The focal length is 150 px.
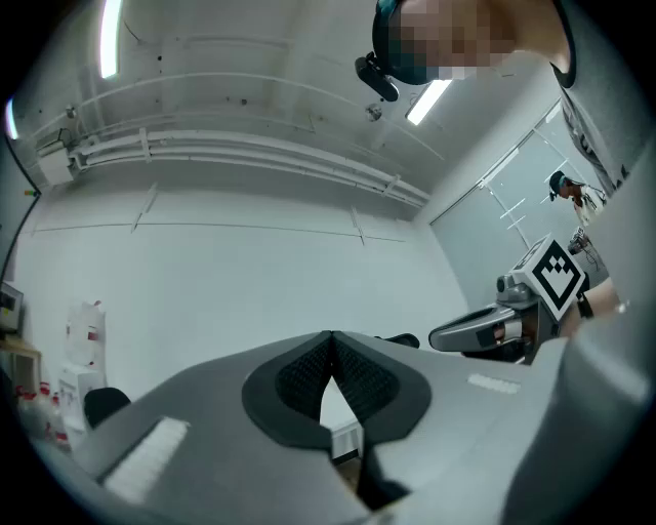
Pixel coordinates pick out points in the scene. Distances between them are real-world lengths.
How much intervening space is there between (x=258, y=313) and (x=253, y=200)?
1135 mm

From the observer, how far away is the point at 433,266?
2163 mm

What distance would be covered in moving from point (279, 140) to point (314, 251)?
3.567 ft

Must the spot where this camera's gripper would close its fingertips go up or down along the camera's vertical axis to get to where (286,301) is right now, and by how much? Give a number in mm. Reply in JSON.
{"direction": "down", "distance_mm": 268}

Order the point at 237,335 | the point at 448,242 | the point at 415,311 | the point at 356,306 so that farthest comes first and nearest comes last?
the point at 448,242, the point at 415,311, the point at 356,306, the point at 237,335

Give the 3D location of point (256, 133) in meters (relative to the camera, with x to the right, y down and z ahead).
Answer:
(-0.894, -1.566, 1.493)

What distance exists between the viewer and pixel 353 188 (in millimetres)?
2297

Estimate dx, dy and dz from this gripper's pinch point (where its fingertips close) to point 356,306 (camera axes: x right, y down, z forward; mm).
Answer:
(236, 362, 1246)

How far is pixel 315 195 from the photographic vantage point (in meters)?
1.86

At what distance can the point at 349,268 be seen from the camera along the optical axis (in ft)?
4.98

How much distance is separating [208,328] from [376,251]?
1.77 meters

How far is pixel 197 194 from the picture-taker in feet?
4.02

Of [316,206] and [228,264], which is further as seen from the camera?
[316,206]

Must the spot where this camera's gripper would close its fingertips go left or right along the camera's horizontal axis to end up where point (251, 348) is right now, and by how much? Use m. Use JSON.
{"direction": "left", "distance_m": 0.531}

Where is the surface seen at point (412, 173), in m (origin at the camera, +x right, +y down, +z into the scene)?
(1.500, -1.559, 2.378)

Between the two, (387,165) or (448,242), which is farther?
(387,165)

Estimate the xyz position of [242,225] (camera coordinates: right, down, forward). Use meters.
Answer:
(-0.786, -0.319, 1.277)

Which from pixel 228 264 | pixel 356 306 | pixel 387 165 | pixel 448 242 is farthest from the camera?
pixel 387 165

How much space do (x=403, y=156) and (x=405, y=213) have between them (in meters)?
1.05

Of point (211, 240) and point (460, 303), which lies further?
point (460, 303)

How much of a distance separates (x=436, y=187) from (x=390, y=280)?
1.75 m

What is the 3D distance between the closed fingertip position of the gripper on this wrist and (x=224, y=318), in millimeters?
1137

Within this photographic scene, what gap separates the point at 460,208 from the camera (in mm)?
1713

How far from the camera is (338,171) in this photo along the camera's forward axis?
1.56m

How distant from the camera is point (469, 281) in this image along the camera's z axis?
64.36 inches

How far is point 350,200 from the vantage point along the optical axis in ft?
6.88

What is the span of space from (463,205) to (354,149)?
1.71 m
